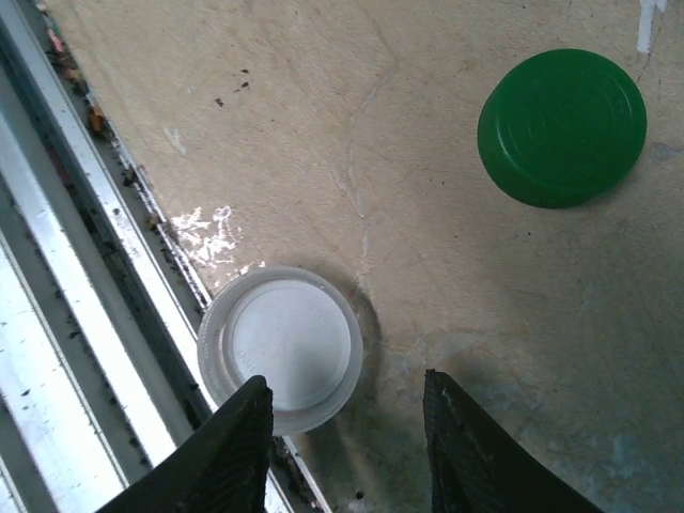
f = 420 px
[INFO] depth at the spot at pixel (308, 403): 11.3 cm
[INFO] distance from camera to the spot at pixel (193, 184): 12.0 cm
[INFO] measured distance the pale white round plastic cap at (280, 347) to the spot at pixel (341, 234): 3.5 cm
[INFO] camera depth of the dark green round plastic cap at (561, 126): 10.7 cm
